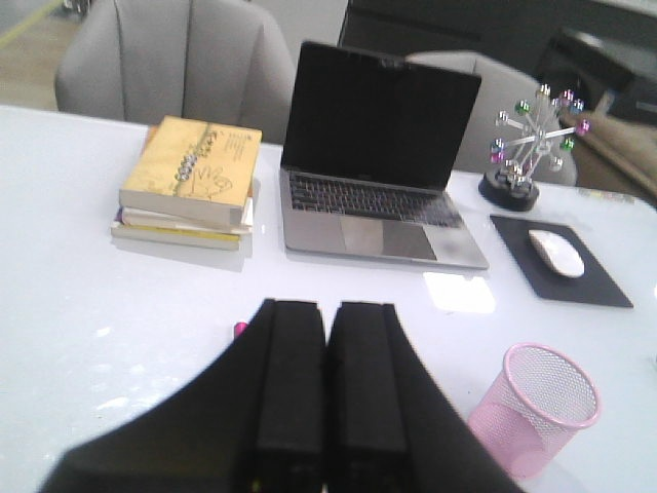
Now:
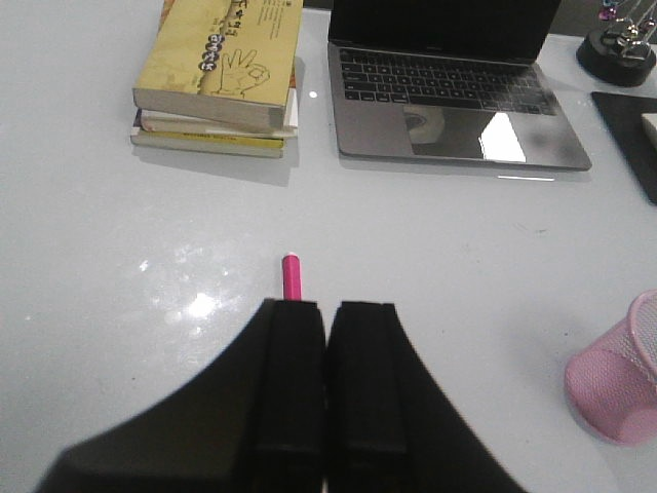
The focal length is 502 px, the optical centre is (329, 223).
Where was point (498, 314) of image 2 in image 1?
hidden
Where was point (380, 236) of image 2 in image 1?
hidden
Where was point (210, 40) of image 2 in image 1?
[185, 159]
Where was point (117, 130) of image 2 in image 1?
[98, 224]
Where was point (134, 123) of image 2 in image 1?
[115, 218]
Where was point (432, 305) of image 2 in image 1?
hidden
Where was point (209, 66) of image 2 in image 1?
[183, 177]
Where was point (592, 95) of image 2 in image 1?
[491, 216]
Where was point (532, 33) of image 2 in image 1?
[440, 169]
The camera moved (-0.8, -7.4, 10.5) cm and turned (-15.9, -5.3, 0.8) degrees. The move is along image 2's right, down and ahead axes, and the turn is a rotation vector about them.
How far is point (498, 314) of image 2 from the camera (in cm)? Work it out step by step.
Match in image 1: hidden, so can't triangulate
Depth by eye ~ 46.0 cm
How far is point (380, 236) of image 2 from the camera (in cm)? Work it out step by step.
Match in image 1: hidden, so can't triangulate
Depth by eye ~ 49.4 cm
